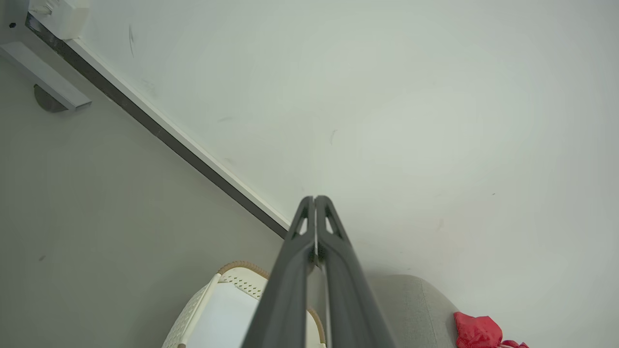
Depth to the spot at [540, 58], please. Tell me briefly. Roughly 0.438 m from the viewpoint.
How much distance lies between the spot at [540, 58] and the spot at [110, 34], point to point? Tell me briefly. It comes to 0.908 m.
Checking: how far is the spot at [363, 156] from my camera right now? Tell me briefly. It's 0.604 m away.
